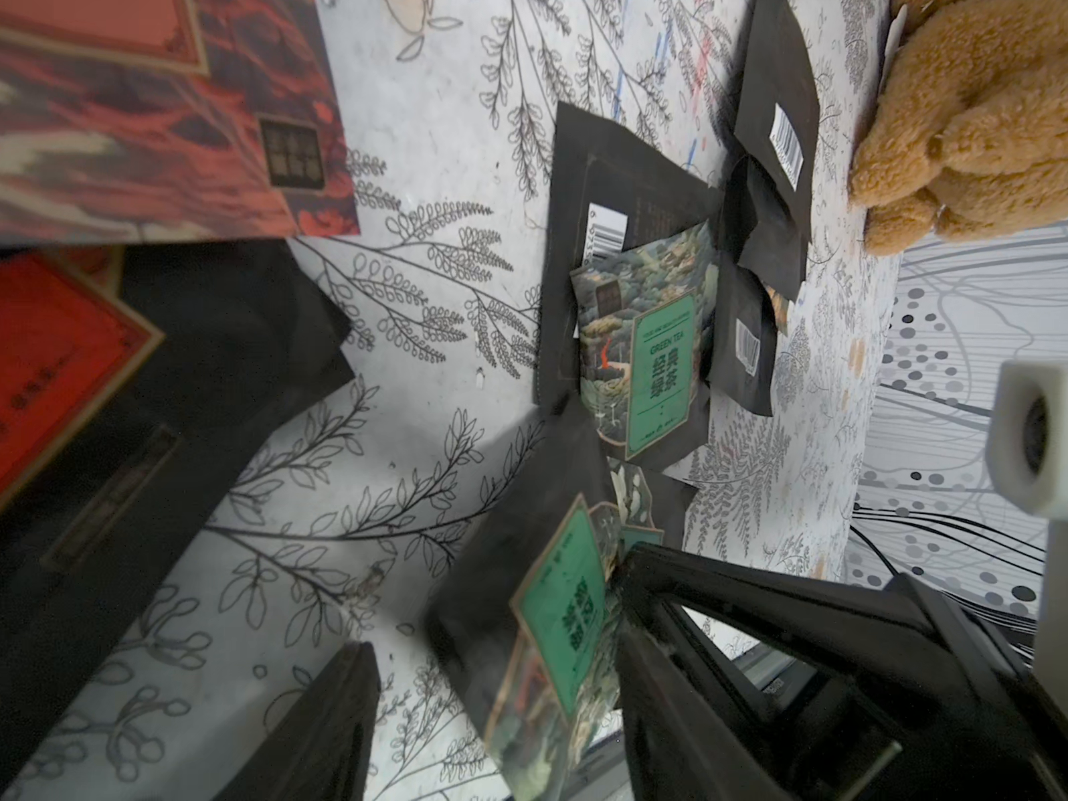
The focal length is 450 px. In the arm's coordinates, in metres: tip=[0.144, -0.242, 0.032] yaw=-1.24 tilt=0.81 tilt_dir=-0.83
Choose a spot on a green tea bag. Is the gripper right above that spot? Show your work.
Green tea bag: at (559, 624)
Going straight down, the gripper lands at: (429, 613)
Error right in the image ≈ 0.032 m
Error up in the image ≈ -0.011 m
Image right, in the arm's axes = (cos(yaw), sin(yaw)) = (cos(-1.24), sin(-1.24)) = (0.325, -0.946)
Image up, in the arm's axes = (-sin(yaw), cos(yaw)) = (0.946, 0.325)
Move = error right × image right + error up × image up = 0.032 × (0.325, -0.946) + (-0.011) × (0.946, 0.325) = (0.000, -0.034) m
Goal = tip + move = (0.144, -0.242) + (0.000, -0.034) = (0.144, -0.276) m
Length of the move = √(0.000² + (-0.034)²) = 0.034 m
Lined up (within 0.02 m)? 0.034 ≥ 0.02, so no
